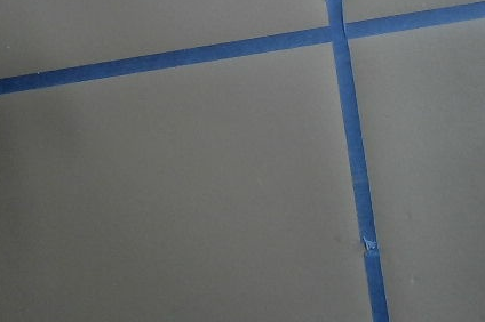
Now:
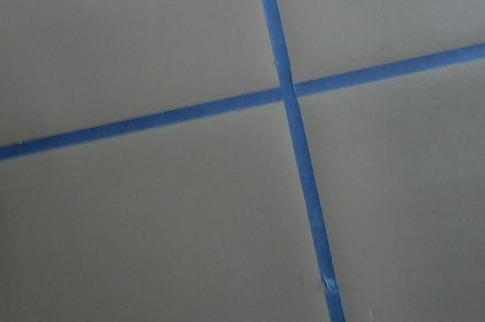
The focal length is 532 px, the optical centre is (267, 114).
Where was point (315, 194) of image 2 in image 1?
[360, 147]
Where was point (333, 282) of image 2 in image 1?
[373, 244]
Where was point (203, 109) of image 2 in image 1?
[241, 46]
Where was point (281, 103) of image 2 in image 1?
[329, 44]
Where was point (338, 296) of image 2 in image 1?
[377, 259]
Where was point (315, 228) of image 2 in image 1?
[357, 185]
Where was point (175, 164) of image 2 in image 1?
[207, 106]
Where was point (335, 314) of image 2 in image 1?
[373, 277]
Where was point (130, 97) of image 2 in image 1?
[161, 29]
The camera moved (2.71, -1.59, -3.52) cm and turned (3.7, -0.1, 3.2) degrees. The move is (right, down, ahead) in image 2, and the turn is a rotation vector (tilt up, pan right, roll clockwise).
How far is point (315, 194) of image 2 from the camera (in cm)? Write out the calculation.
Same point in image 1: (360, 147)
Lens distortion: small
Without the rotation = (360, 147) rotated by (-3.7, 0.1, -3.2) degrees = (364, 176)
Parallax in x = 364 - 315 = 49 px
Pixels from centre = 364 - 267 = 97 px
Depth = (focal length * move right - pixels from centre * move ahead) / parallax = (532 * 2.71 - 97 * (-3.52)) / 49 = (1441.72 - (-341.44)) / 49 = 1783.16 / 49 = 36.4 cm
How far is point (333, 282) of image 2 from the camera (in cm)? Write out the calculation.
Same point in image 1: (373, 244)
Lens distortion: small
Without the rotation = (373, 244) rotated by (-3.7, 0.1, -3.2) degrees = (384, 275)
Parallax in x = 384 - 333 = 51 px
Pixels from centre = 384 - 267 = 117 px
Depth = (focal length * move right - pixels from centre * move ahead) / parallax = (532 * 2.71 - 117 * (-3.52)) / 51 = (1441.72 - (-411.84)) / 51 = 1853.56 / 51 = 36.3 cm
